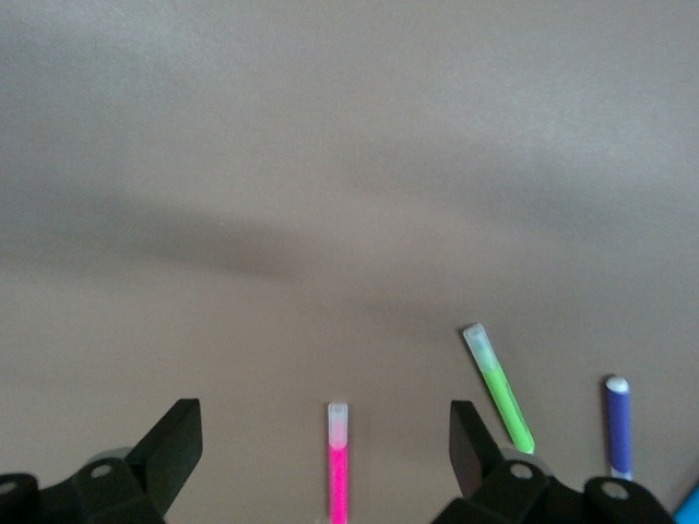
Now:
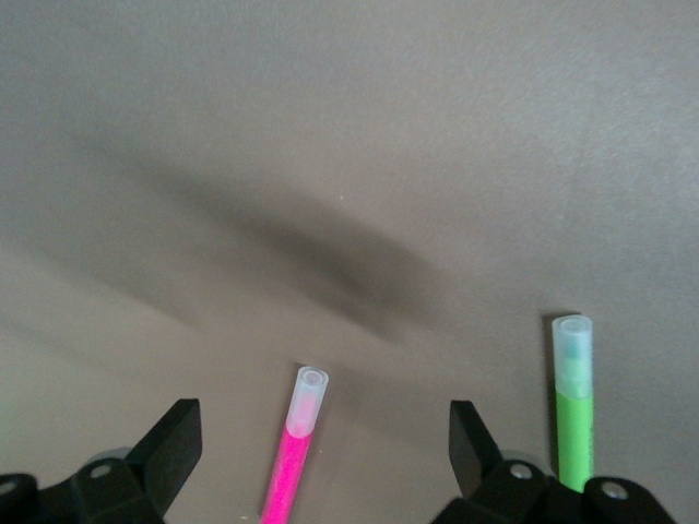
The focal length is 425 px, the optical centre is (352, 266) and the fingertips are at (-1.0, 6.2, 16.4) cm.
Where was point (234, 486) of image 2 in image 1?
[304, 501]
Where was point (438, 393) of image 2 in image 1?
[427, 398]
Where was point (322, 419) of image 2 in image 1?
[351, 433]
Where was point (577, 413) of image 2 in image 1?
[495, 381]
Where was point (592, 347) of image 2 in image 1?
[489, 340]
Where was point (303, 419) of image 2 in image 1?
[339, 436]
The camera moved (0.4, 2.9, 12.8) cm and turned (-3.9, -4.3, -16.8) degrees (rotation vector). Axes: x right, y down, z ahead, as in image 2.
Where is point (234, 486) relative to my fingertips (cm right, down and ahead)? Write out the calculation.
In image 1: (304, 501)
Lens distortion: small
Without the rotation = (304, 501) rotated by (3.9, 4.3, 16.8) degrees = (278, 445)
Parallax in x = 278 - 234 = 44 px
Pixels from centre = 278 - 352 = -74 px
Depth = (focal length * move right - pixels from centre * move ahead) / parallax = (425 * 0.4 - (-74) * 12.8) / 44 = (170 - (-947.2)) / 44 = 1117.2 / 44 = 25.4 cm
Right of the camera: about -7.2 cm
Down from the camera: about 13.2 cm
Offset = (right, down, depth) - fingertips = (-7.2, 13.2, 25.4) - (-1.0, 6.2, 16.4) = (-6.2, 7.0, 9.0) cm
Between the fingers? no
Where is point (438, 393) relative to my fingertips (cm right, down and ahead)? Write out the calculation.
In image 1: (427, 398)
Lens distortion: small, but there's too little parallax to triangulate reliably
Depth by eye: about 20.6 cm
Right of the camera = (x - centre x) * depth / focal length = (438 - 352) * 20.6 / 425 = 4.2 cm
Down from the camera = (y - centre y) * depth / focal length = (393 - 266) * 20.6 / 425 = 6.2 cm
Offset = (right, down, depth) - fingertips = (4.2, 6.2, 20.6) - (-1.0, 6.2, 16.4) = (5.2, 0.0, 4.2) cm
Between the fingers? no
